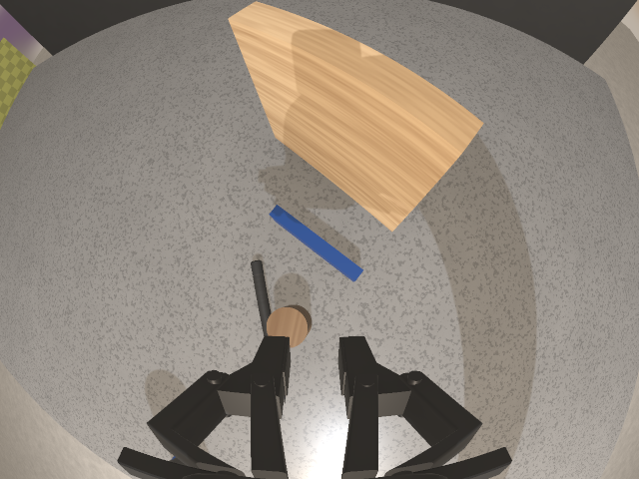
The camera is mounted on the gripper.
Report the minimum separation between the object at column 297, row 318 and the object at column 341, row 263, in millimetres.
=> about 43 mm
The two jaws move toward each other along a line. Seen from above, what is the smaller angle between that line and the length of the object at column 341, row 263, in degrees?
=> about 38 deg
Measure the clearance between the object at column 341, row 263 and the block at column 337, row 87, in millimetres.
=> about 44 mm
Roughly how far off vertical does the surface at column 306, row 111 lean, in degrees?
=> about 0 deg
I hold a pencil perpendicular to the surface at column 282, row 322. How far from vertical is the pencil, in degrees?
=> about 0 deg
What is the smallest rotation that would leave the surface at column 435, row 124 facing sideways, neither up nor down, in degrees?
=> about 89 deg
